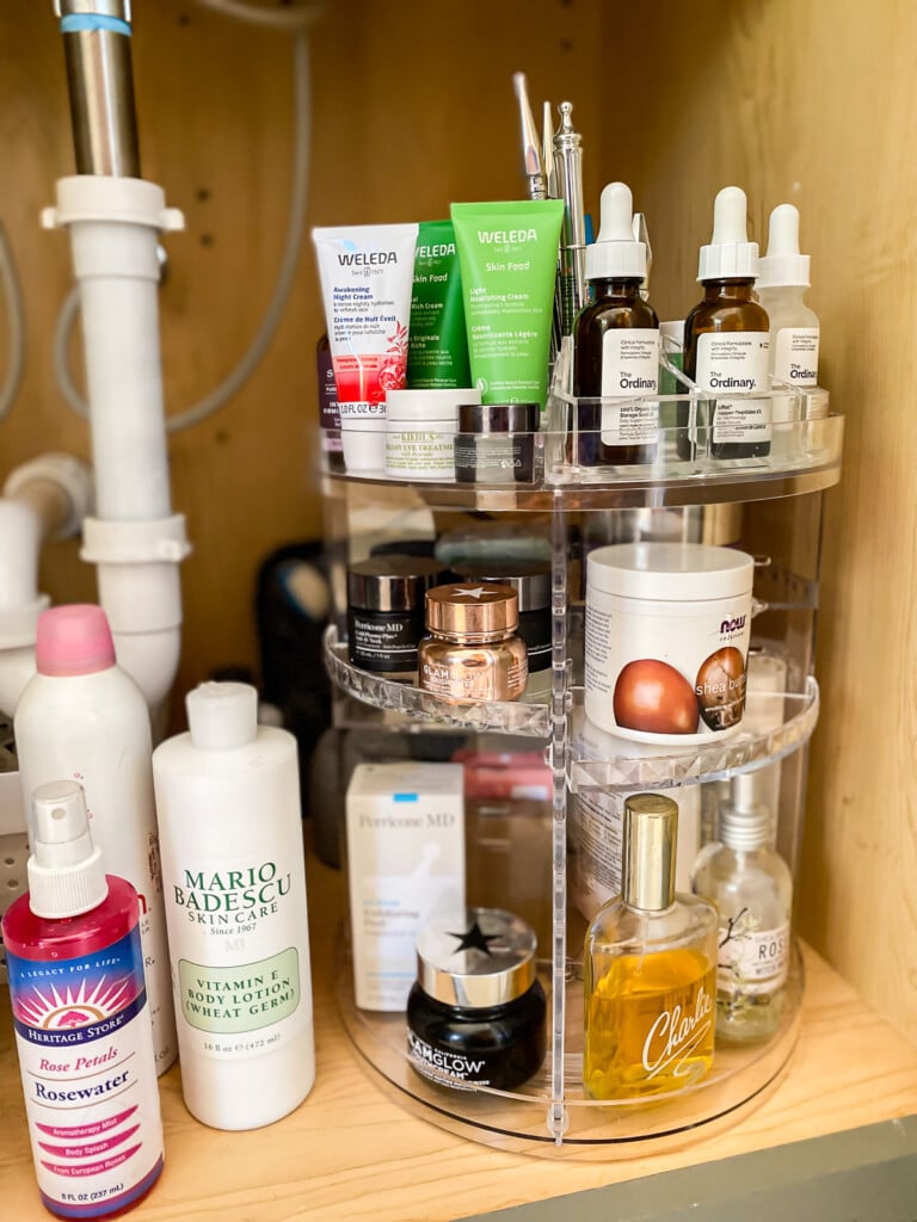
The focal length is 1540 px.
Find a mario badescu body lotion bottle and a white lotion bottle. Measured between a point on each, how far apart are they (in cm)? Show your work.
Mario badescu body lotion bottle: pixel (238, 911), depth: about 66.9 cm
White lotion bottle: pixel (105, 765), depth: about 68.0 cm
Offset across the image: about 8.6 cm
Depth offset = 68.0 - 66.9 = 1.1 cm
Straight-line distance = sqrt(offset across the image^2 + depth offset^2) = sqrt(8.6^2 + 1.1^2) = 8.7 cm
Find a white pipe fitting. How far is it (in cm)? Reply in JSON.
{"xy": [128, 417], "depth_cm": 81.0}
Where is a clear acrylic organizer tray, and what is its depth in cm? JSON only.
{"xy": [669, 446], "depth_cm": 66.5}
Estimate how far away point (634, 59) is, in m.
0.872
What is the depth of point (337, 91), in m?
0.947
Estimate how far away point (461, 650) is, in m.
0.672
